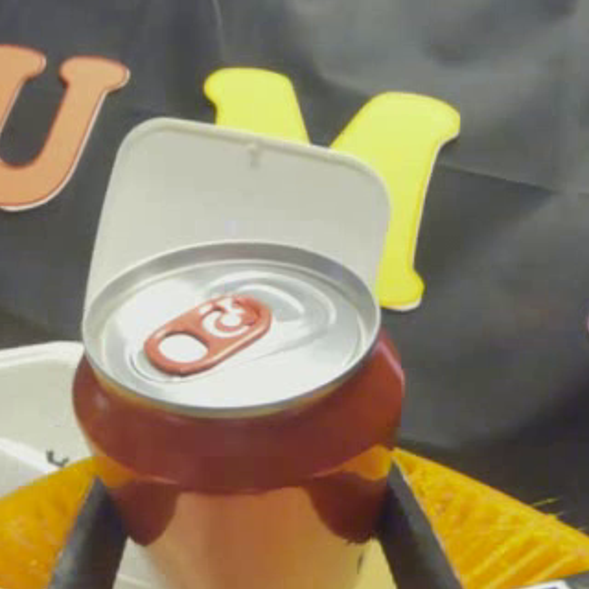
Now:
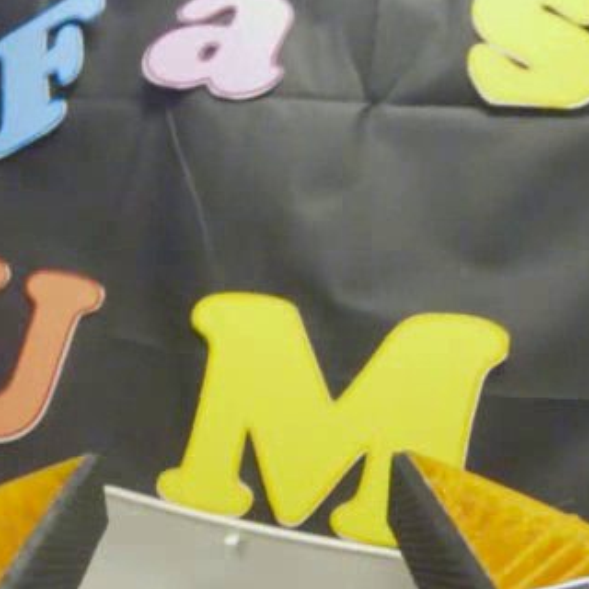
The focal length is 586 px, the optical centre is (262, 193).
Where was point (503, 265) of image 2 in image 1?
[463, 65]
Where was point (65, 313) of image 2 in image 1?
[93, 91]
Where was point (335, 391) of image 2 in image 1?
[318, 147]
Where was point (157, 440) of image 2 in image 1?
hidden
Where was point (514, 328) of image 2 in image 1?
[465, 112]
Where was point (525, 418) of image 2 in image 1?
[472, 191]
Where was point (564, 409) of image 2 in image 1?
[504, 188]
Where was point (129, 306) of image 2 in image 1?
[149, 83]
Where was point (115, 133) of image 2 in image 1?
out of view
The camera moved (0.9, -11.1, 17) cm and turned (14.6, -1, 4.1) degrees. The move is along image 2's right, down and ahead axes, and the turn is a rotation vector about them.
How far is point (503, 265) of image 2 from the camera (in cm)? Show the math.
Same point in image 1: (463, 65)
Lens distortion: too large to triangulate
Estimated depth ≈ 60.2 cm
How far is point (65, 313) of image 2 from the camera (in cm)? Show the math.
Same point in image 1: (93, 91)
Lens distortion: too large to triangulate
Estimated depth ≈ 71.8 cm
